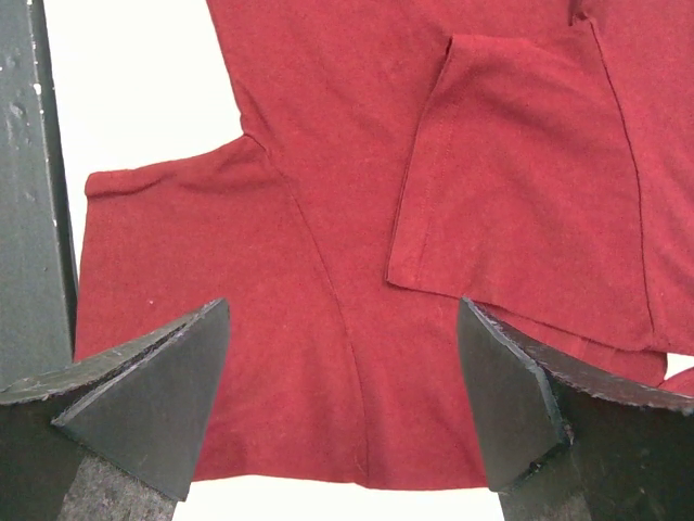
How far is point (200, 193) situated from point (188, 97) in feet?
0.196

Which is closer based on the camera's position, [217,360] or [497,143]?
[217,360]

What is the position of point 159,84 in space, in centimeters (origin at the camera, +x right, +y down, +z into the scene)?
(-11.8, -10.5, 25.6)

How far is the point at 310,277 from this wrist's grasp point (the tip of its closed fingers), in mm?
116

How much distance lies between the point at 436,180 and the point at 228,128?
13.3 cm

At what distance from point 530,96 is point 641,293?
0.151 metres

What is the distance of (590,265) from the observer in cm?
27.8

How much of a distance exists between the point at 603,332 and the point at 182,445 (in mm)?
269

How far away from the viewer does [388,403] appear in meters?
0.267

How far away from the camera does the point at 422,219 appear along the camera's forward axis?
269 millimetres

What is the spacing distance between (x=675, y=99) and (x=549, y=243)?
0.458 feet

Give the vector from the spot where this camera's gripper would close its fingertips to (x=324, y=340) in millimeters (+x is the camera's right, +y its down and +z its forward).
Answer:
(-14, 32, 114)

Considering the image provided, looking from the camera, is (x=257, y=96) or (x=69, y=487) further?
(x=257, y=96)

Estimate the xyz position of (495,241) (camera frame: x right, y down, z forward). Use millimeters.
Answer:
(89, -11, 272)

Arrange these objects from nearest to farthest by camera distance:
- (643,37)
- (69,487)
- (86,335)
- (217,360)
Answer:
(69,487)
(217,360)
(86,335)
(643,37)

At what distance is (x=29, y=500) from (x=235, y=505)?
223 mm

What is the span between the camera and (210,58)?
10.23 inches

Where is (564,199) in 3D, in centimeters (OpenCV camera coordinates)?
(13.7, -3.9, 27.8)

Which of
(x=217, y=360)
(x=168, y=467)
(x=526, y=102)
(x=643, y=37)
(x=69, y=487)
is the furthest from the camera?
(x=643, y=37)

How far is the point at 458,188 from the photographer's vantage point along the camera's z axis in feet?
0.890

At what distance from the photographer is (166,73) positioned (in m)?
0.256

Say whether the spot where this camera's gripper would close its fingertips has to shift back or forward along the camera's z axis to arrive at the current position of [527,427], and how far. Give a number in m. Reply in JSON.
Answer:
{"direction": "back", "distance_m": 0.062}

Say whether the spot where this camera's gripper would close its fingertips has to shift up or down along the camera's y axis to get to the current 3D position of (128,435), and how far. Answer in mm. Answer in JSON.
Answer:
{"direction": "down", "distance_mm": 17}

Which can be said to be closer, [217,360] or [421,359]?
[217,360]

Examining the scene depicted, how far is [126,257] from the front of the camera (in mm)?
249

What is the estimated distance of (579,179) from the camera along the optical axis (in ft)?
0.922

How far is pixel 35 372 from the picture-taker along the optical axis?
0.795 feet
